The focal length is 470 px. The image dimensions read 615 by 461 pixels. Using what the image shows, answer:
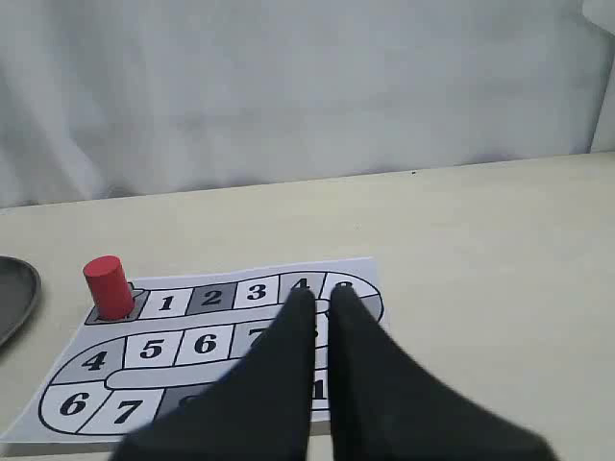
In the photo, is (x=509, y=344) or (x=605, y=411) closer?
(x=605, y=411)

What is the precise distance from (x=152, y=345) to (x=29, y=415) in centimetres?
10.5

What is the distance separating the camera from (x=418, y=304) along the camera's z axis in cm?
44.9

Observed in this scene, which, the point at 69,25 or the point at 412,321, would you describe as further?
the point at 69,25

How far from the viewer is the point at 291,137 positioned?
2.282ft

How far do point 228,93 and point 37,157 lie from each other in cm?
30.6

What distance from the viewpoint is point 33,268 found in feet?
1.79

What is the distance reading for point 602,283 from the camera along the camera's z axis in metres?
0.45

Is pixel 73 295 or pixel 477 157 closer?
pixel 73 295

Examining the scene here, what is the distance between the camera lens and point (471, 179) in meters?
0.68

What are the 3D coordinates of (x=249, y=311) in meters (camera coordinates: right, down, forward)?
(-0.055, 0.098, 0.462)

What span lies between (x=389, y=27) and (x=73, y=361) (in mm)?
525

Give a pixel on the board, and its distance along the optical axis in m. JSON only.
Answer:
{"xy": [97, 363], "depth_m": 0.421}

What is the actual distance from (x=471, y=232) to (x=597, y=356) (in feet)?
0.66

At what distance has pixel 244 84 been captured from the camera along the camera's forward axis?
65.4cm

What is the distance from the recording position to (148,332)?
17.74 inches

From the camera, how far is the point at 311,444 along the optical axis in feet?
1.10

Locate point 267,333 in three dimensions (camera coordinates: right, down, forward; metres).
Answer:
(-0.007, 0.023, 0.091)
